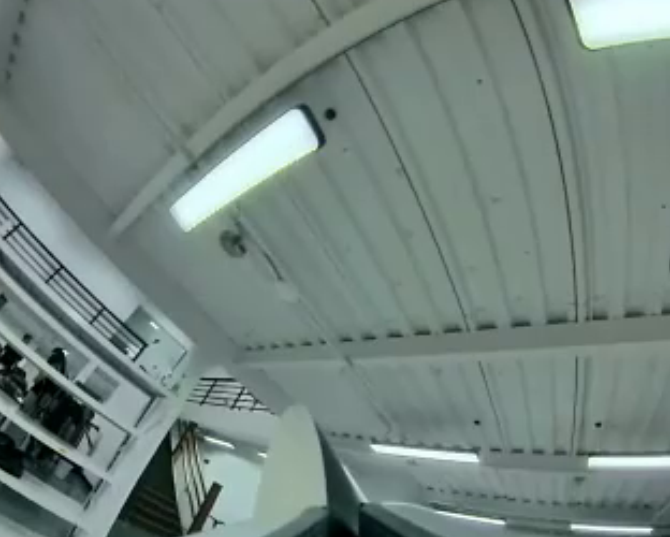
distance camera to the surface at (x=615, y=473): 2.60 m
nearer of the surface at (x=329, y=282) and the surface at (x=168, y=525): The surface at (x=329, y=282)
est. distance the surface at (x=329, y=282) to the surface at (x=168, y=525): 5.16 m
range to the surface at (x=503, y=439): 2.96 m
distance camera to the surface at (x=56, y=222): 6.22 m
